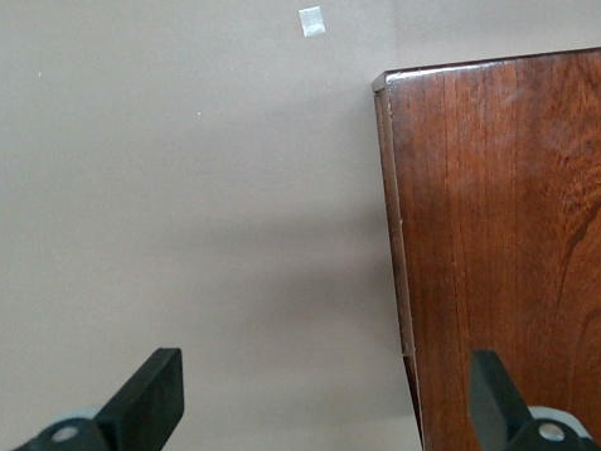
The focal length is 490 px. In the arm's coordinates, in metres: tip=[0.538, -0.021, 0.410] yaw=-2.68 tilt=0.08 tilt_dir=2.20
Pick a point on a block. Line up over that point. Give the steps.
Block: at (557, 180)
Going straight down, the gripper lands at: (344, 170)
Offset right in the picture: about 0.165 m
Offset up in the picture: about 0.021 m (as if seen from straight overhead; perspective puts the point's pixel below the landing spot)
Picture right, in the arm's axes = (cos(yaw), sin(yaw)) = (cos(-2.68), sin(-2.68)) = (-0.895, -0.445)
Picture up, in the arm's axes = (-sin(yaw), cos(yaw)) = (0.445, -0.895)
Move = offset right * picture right + offset up * picture up = 0.165 * (-0.895, -0.445) + 0.021 * (0.445, -0.895) = (-0.138, -0.092) m
Goal = tip + move = (0.538, -0.021) + (-0.138, -0.092) = (0.400, -0.113) m
Length of the move = sqrt((-0.138)^2 + (-0.092)^2) = 0.166 m
Lined up before moving (within 0.02 m)? 0.166 >= 0.02, so no
